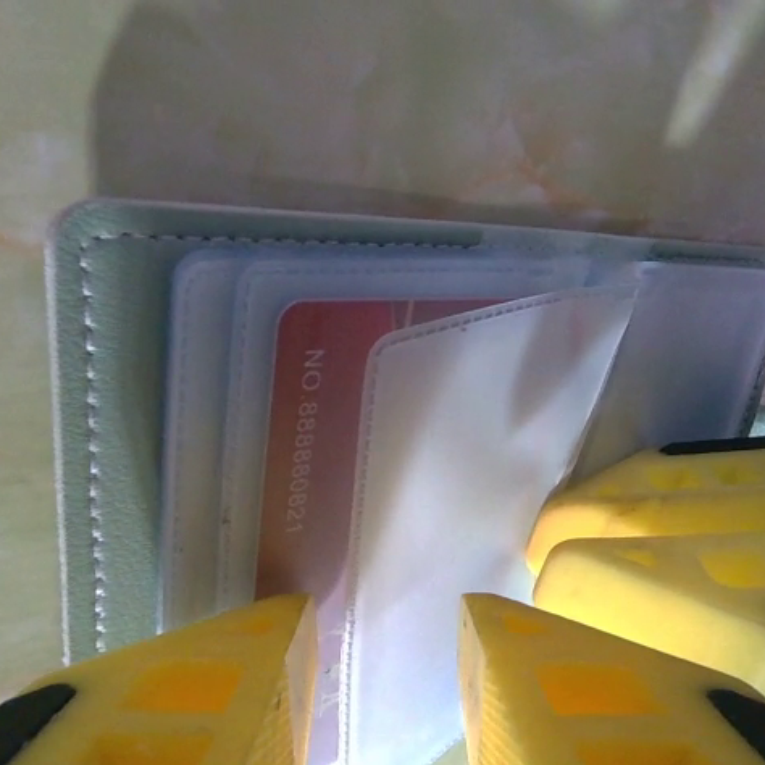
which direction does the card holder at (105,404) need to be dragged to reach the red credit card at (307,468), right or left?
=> right
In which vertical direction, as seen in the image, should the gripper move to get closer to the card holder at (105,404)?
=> up
